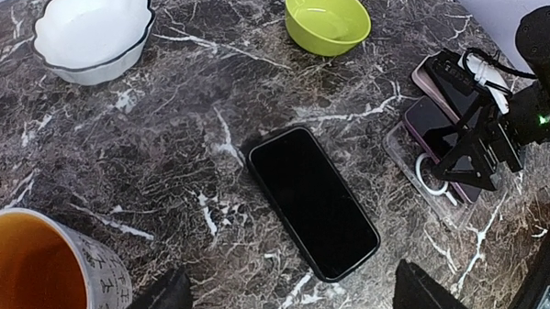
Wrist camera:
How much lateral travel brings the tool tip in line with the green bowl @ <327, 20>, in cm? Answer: 5.1 right
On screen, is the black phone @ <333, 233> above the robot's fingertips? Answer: yes
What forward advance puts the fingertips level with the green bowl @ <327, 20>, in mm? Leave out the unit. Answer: 372
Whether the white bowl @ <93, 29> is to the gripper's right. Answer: no
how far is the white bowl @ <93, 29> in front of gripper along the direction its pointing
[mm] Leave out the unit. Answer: 263
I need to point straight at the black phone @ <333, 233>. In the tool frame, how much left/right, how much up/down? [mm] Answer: 41 right, then 125 down
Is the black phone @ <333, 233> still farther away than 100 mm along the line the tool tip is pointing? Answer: yes
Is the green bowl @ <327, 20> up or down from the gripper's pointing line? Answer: up
